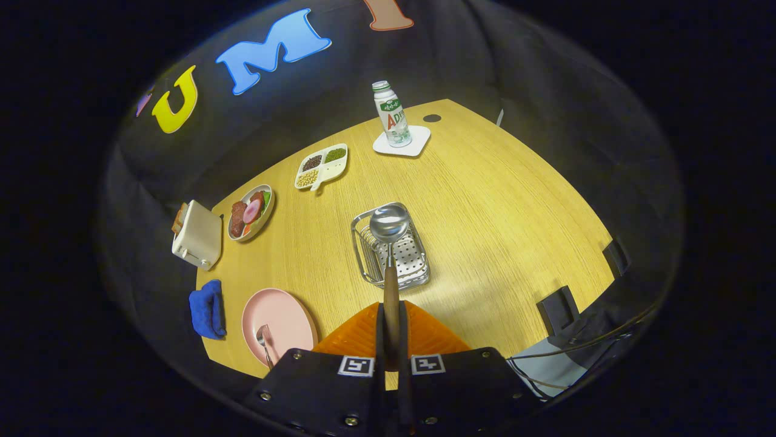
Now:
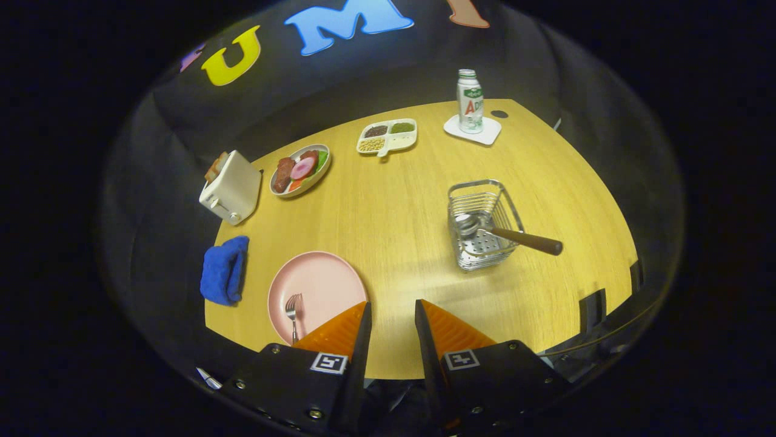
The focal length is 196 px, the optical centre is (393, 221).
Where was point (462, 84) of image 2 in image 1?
[378, 99]
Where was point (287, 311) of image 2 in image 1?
[258, 339]
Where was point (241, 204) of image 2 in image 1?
[207, 252]
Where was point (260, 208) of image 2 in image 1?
[225, 252]
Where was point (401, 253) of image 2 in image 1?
[337, 281]
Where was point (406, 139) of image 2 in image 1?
[338, 166]
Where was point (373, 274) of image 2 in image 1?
[317, 302]
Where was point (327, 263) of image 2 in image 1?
[277, 297]
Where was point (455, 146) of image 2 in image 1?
[384, 164]
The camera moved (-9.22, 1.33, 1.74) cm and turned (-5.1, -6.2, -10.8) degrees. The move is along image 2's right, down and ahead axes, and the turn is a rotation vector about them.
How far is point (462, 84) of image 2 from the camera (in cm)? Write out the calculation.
Same point in image 1: (378, 99)
Lens distortion: too large to triangulate
Depth ≈ 31.1 cm
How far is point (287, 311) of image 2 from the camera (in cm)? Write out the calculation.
Same point in image 1: (258, 339)
Lens distortion: too large to triangulate
Depth ≈ 27.1 cm
